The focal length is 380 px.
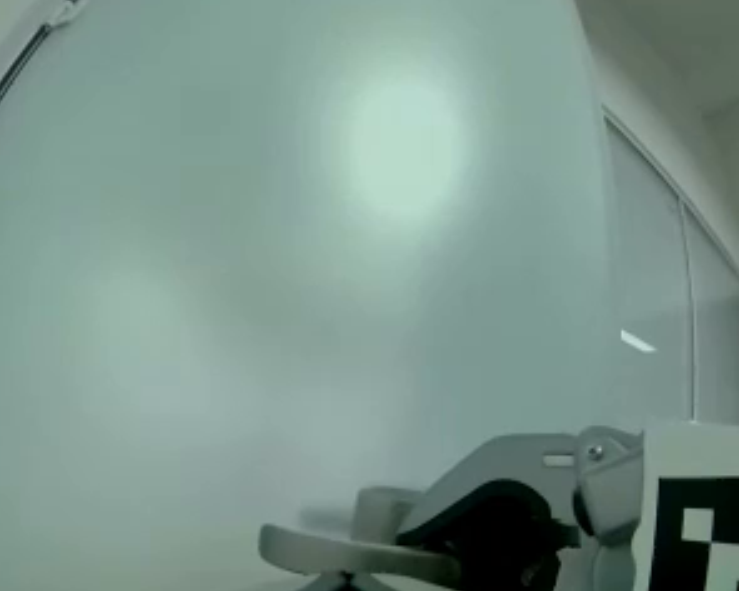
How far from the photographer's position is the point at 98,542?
355 mm

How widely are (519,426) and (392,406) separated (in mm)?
304

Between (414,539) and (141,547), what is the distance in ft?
1.439

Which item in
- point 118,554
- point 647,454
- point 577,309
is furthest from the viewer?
point 577,309

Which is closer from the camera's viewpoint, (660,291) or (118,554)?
(118,554)

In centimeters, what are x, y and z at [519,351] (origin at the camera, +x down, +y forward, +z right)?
(10.5, 74.7, 30.8)

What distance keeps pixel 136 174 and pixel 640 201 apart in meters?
1.501

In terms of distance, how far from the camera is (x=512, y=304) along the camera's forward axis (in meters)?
0.765

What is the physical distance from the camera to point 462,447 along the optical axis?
0.634m

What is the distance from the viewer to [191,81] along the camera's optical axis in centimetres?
60.3

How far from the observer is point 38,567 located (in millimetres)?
304

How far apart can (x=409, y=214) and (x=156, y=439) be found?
22.20 inches

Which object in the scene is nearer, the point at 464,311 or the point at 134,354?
the point at 134,354

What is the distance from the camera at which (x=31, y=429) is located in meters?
0.364

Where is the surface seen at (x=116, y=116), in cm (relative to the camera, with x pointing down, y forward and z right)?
(-30.6, 53.1, -38.6)

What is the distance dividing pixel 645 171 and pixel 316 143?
136.5 centimetres

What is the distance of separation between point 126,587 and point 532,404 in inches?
31.41

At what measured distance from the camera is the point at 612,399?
2.959ft

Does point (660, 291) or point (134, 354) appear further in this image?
point (660, 291)

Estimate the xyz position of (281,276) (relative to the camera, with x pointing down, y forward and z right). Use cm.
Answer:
(-3.1, 57.4, -13.2)

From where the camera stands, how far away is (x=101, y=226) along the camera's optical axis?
480 millimetres

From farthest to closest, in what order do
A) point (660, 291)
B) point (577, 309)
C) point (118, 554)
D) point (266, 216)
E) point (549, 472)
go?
point (660, 291) > point (577, 309) > point (266, 216) > point (118, 554) > point (549, 472)

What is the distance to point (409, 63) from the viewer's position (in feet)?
2.734
